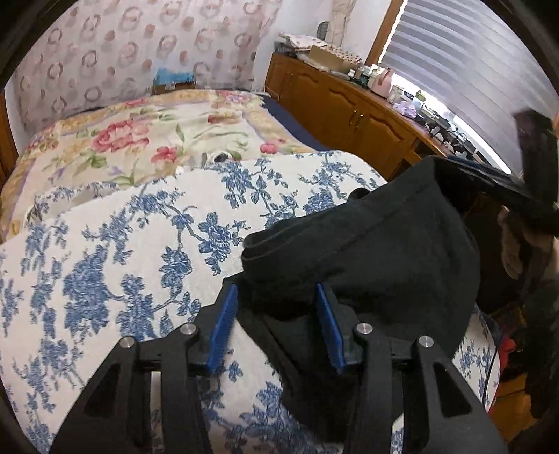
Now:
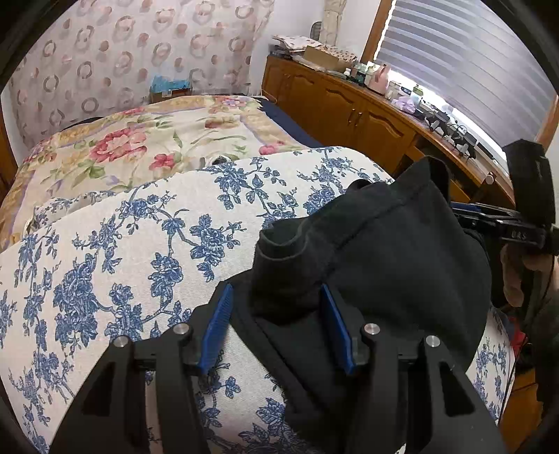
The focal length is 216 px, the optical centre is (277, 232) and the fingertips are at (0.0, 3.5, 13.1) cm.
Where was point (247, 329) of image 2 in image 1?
[249, 321]
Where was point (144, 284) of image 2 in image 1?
[155, 275]
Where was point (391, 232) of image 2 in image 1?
[386, 237]
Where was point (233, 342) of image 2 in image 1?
[238, 330]
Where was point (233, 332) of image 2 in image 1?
[237, 323]
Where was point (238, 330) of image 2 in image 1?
[242, 322]
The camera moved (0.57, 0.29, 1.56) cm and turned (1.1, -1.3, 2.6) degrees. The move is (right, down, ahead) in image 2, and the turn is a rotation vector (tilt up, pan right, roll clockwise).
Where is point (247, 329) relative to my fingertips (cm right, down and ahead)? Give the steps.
Same point in image 1: (249, 321)
Lens distortion: too large to triangulate
Estimated depth ≈ 11.5 cm
Right of the camera ≈ -1.7 cm
Down from the camera ≈ 5.6 cm
Offset = (right, down, depth) - fingertips = (-1.7, 5.6, 11.5) - (0.0, 3.5, 13.1) = (-1.7, 2.1, -1.6) cm
Between the fingers? maybe
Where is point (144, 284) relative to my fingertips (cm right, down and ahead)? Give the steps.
Same point in image 1: (155, 275)
Lens distortion: too large to triangulate
Estimated depth ≈ 12.6 cm
Right of the camera ≈ -9.2 cm
Down from the camera ≈ 3.6 cm
Offset = (right, down, depth) - fingertips = (-9.2, 3.6, 12.6) - (0.0, 3.5, 13.1) = (-9.2, 0.1, -0.5) cm
Between the fingers? no
